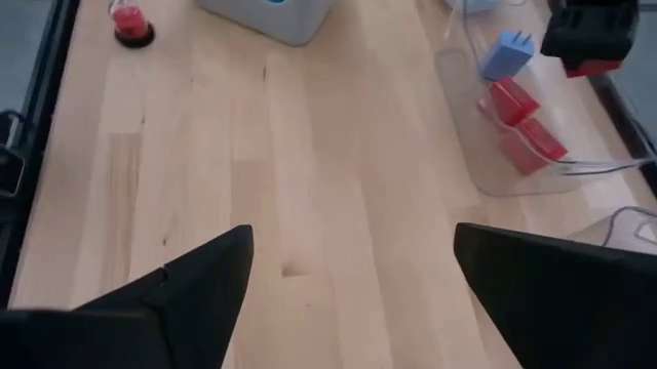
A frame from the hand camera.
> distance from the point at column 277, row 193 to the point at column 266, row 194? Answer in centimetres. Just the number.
1.2
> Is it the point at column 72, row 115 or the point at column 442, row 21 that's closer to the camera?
point at column 72, row 115
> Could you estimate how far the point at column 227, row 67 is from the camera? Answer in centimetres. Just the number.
42.0
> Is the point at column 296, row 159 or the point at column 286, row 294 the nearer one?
point at column 286, row 294
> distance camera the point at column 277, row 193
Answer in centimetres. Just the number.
36.0
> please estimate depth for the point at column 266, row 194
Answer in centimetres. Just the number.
35.8
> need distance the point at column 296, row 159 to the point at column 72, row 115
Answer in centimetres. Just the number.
25.3
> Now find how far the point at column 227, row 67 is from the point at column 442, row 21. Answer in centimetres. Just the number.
33.2
